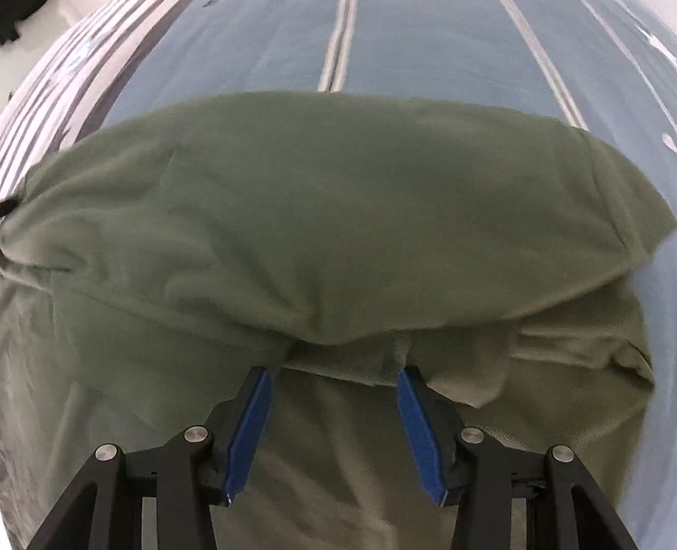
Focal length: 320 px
Identify the one closer to the camera: point (476,71) or the olive green garment at pixel (332,223). Reply in plain English. Answer: I'd say the olive green garment at pixel (332,223).
So how far away from us is point (246,499) in this picture? (in cm) A rough figure will do. Reply in plain English. Answer: 10 cm or so.
Estimate the distance between the camera and point (128,303). (in cm) A rough figure will do. Reply in plain English. Answer: Maybe 12 cm.
Taking depth into account, what's the distance between point (280,30) and the olive green garment at pixel (332,223)? (in cm) A rough figure will do. Reply in plain English. Answer: It comes to 20 cm.
